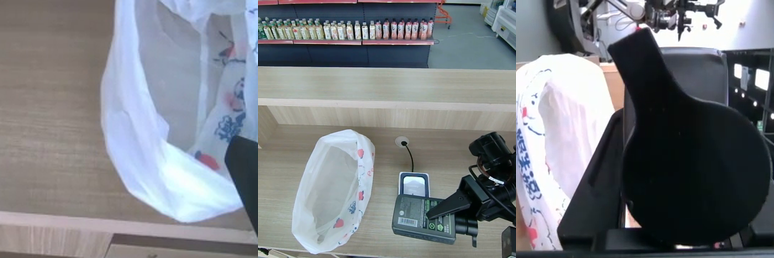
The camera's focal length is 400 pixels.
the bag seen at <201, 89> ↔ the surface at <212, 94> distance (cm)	1.3
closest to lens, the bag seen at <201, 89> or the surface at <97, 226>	surface at <97, 226>
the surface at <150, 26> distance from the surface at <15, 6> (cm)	17.8
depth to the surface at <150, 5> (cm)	55.6
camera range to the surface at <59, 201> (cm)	38.1
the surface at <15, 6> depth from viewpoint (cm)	55.3
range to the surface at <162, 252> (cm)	49.0
